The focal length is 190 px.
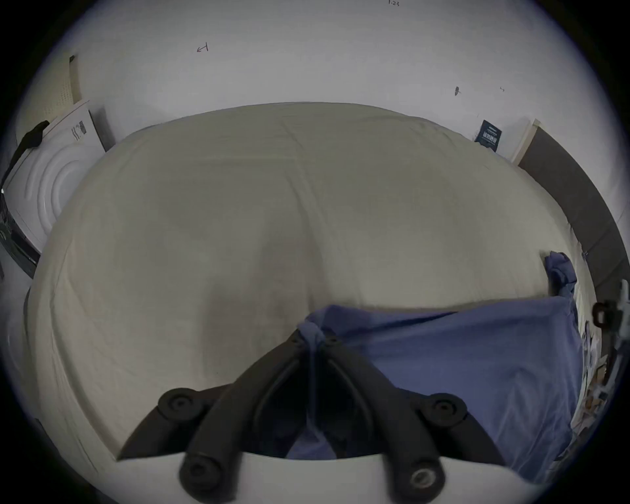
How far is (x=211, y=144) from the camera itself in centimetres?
26.0

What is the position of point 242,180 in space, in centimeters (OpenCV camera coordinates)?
(-8.9, -8.8, 20.6)

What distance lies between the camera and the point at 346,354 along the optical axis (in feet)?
0.268

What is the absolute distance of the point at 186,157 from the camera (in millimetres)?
239

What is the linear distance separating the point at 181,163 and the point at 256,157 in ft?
0.444

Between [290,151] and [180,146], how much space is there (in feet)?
0.812

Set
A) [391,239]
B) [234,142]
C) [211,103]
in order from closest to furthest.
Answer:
[391,239], [234,142], [211,103]

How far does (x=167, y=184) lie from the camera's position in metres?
0.203

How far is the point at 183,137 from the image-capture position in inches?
11.96

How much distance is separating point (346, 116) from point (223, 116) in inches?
13.77

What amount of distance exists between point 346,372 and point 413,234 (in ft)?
0.550

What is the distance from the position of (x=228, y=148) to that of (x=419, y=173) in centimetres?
29.7

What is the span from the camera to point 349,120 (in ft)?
1.160

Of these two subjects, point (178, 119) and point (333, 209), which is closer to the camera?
point (333, 209)

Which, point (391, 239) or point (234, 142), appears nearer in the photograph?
point (391, 239)

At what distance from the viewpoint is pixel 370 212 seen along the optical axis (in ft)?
0.626

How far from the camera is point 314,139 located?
0.877 feet

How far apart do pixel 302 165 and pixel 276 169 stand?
3.3cm

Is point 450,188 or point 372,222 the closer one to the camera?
point 372,222

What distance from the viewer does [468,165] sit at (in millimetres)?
301

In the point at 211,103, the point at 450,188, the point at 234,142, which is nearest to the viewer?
the point at 450,188

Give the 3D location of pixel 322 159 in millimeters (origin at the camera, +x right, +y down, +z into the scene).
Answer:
(10, -125, 228)

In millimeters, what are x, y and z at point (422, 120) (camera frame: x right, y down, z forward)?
(390, -483, 492)
